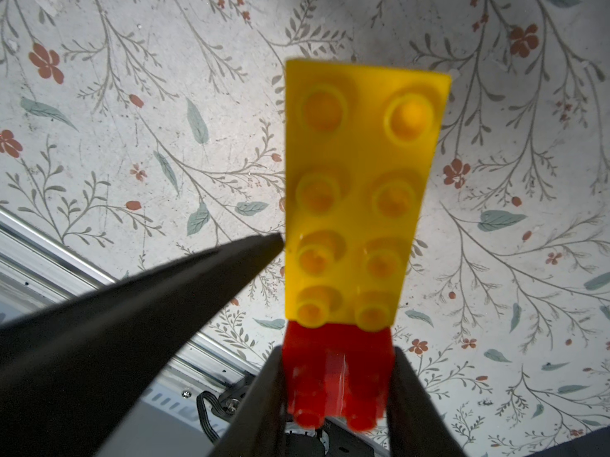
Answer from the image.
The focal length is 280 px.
[request] Estimate the physical length of the yellow block at pixel (364, 115) from the picture. Answer in inches. Use a full sentence.
[reply] The span of the yellow block at pixel (364, 115) along its longest direction is 2.4 inches.
[request] How far does the camera sit from the yellow block at pixel (364, 115) (inches)? Use a full sentence.
[reply] From the viewpoint of this photo, the yellow block at pixel (364, 115) is 2.2 inches away.
[request] Can you estimate how wide the red lego brick at pixel (336, 359) actually is (inches)? Use a full sentence.
[reply] The estimated width of the red lego brick at pixel (336, 359) is 1.2 inches.
[request] How wide does the hand have to open to take the yellow block at pixel (364, 115) (inches)? Use a full sentence.
[reply] In reality, the yellow block at pixel (364, 115) is 1.2 inches wide.
